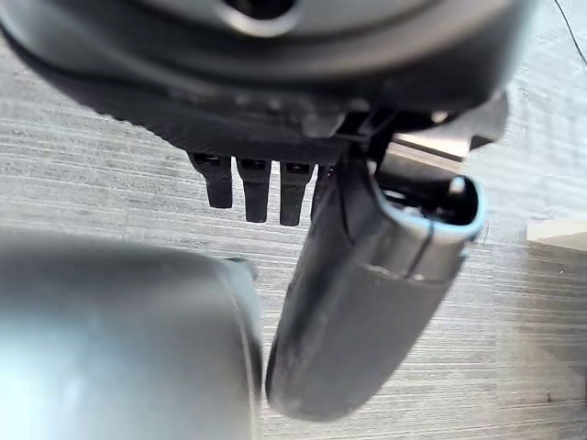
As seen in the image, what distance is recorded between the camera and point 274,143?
0.251 ft

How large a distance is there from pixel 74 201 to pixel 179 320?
2.258 ft

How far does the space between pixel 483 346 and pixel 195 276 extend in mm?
915

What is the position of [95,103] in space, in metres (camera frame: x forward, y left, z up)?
(0.061, 0.046, 0.028)

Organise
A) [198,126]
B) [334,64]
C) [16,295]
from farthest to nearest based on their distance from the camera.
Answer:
1. [16,295]
2. [198,126]
3. [334,64]

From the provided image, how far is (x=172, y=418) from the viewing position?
0.098m

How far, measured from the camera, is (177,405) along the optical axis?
101 mm

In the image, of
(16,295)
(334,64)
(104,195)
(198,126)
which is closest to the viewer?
(334,64)

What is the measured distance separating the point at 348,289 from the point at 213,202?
0.402 ft

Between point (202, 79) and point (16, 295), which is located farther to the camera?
point (16, 295)

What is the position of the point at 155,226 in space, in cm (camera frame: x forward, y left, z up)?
(62.7, 33.9, 0.8)

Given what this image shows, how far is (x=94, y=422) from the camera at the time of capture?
88 mm

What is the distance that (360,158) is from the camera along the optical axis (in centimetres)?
6.1

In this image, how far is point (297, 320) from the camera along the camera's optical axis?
0.239 ft

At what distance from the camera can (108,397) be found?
0.306 feet

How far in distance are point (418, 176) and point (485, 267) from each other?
944 mm

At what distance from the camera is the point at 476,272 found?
82.5cm

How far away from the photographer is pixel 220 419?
0.106 meters

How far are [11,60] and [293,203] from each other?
93.0 cm

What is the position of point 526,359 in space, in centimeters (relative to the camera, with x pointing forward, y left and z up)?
(80.4, -63.8, -37.6)

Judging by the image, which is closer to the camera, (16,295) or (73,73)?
(73,73)

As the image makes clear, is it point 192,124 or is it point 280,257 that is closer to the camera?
point 192,124

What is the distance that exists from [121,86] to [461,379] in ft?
3.018
